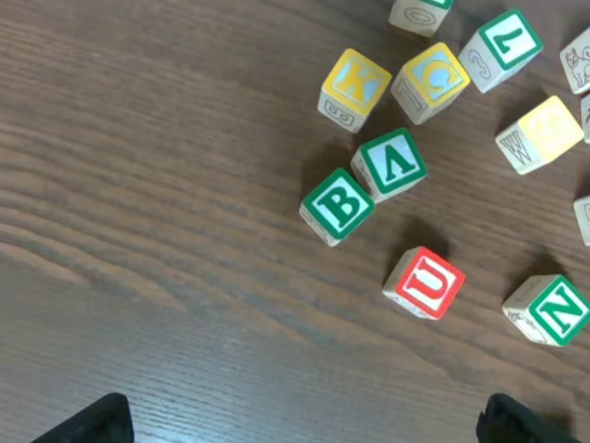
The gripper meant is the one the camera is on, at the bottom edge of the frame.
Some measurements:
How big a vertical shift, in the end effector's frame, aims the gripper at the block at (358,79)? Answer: 4.7 centimeters up
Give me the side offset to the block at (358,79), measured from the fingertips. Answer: 3.1 centimeters to the right
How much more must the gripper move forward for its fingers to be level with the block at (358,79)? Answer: around 20.6 centimeters
